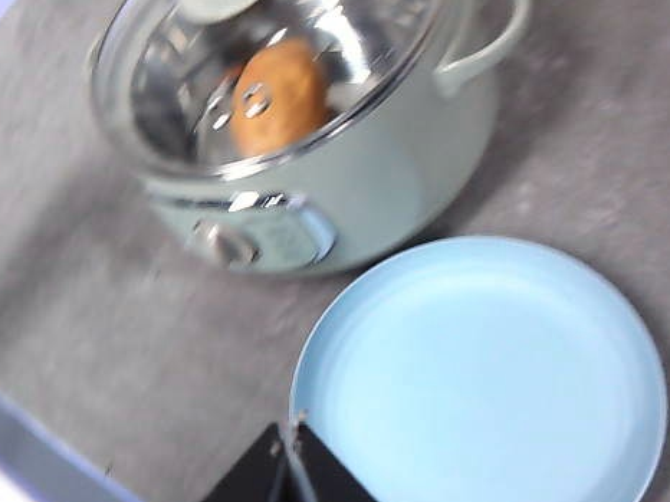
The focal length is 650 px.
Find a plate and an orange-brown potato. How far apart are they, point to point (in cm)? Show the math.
Plate: at (482, 380), depth ≈ 37.9 cm
Orange-brown potato: at (283, 68), depth ≈ 41.1 cm
Difference across the image ≈ 22.6 cm
Depth difference = 41.1 - 37.9 = 3.2 cm
Total distance = sqrt(difference across the image^2 + depth difference^2) = sqrt(22.6^2 + 3.2^2) = 22.8 cm
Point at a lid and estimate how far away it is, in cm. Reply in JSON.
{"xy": [226, 71], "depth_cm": 49.4}
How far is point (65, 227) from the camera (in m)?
0.598
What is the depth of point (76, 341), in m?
0.529
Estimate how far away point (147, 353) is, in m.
0.494
